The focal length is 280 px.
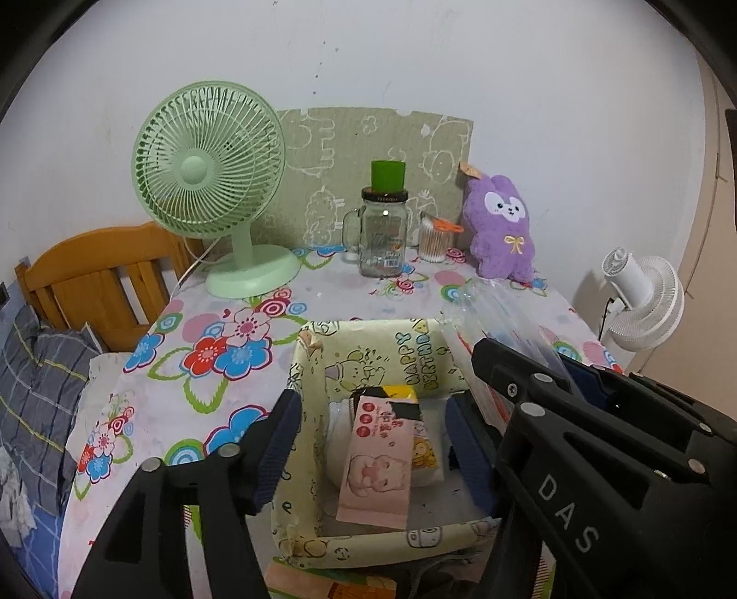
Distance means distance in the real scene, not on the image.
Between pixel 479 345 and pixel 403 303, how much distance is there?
0.943ft

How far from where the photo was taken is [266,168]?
288 millimetres

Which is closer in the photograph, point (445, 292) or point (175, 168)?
point (175, 168)

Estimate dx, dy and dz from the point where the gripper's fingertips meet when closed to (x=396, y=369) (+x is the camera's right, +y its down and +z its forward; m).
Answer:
(0.020, 0.004, 0.096)

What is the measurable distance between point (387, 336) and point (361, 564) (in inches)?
6.07

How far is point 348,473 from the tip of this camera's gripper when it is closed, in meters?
0.06

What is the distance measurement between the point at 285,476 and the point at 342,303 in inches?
11.98

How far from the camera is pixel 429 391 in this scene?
0.805 feet

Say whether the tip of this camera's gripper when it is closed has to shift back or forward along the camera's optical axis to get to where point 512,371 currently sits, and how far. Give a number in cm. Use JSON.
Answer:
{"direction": "back", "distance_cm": 3.3}

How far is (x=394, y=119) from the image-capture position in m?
0.42

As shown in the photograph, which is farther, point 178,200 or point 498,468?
point 178,200

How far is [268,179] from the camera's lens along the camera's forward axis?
0.30 m

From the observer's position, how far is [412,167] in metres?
0.48

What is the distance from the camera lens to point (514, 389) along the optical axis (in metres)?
0.09

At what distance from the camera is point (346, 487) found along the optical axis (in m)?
0.14

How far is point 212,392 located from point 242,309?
0.15 meters

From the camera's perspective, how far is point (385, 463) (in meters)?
0.15

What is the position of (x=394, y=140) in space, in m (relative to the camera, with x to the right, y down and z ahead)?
(0.043, -0.337, 0.449)

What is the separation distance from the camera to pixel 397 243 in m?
0.43

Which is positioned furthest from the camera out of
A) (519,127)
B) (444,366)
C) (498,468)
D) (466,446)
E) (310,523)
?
(519,127)

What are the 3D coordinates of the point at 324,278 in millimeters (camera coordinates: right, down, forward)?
(-78, -73, 461)

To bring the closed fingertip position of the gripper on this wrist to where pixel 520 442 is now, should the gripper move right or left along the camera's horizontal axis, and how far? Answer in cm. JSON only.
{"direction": "right", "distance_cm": 3.8}

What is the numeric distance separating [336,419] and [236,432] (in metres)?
0.10

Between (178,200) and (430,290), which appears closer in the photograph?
(178,200)

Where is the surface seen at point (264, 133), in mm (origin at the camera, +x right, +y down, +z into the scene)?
(-124, -217, 258)

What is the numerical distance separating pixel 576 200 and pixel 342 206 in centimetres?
57.3

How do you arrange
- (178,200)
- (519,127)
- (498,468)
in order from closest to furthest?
(498,468), (178,200), (519,127)
